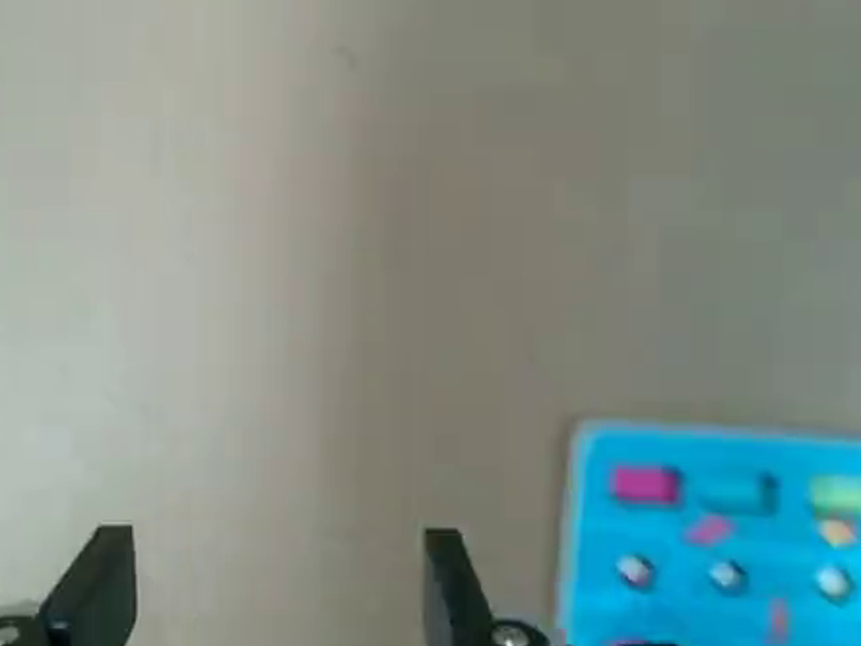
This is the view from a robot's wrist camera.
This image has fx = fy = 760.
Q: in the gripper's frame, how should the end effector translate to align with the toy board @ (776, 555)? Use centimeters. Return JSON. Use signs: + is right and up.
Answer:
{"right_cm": 16.7, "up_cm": -4.8}
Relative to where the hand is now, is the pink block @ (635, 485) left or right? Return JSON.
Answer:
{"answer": "right"}
